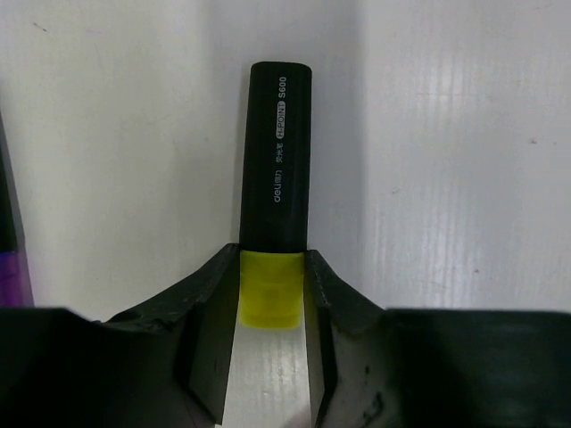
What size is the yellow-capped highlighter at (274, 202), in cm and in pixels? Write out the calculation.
Real size ~ 10.2 cm
Endpoints: (269, 327), (281, 62)
Size in pixels = sqrt((281 - 269)**2 + (327 - 62)**2) = 265 px
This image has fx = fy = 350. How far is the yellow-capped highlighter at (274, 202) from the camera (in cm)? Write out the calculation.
Depth = focal length * real size / size in pixels = 350 * 10.2 / 265 = 13.5 cm
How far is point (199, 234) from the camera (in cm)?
15.1
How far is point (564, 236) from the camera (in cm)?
15.3
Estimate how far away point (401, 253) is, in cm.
15.3
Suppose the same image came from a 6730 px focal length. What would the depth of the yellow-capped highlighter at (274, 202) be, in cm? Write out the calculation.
Depth = focal length * real size / size in pixels = 6730 * 10.2 / 265 = 259.0 cm
